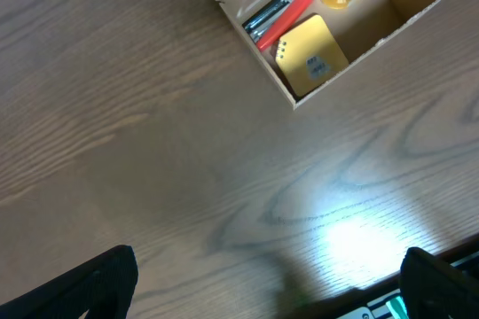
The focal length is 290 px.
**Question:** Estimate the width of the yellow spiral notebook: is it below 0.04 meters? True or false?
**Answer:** False

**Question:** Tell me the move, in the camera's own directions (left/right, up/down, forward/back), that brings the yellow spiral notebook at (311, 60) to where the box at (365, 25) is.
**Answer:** 0.070 meters to the right, 0.047 meters up, 0.003 meters back

